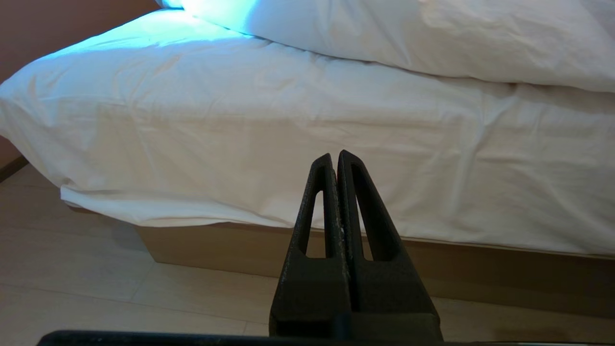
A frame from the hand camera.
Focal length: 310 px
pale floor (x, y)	(72, 289)
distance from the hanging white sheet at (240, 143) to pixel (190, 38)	0.366 m
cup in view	no
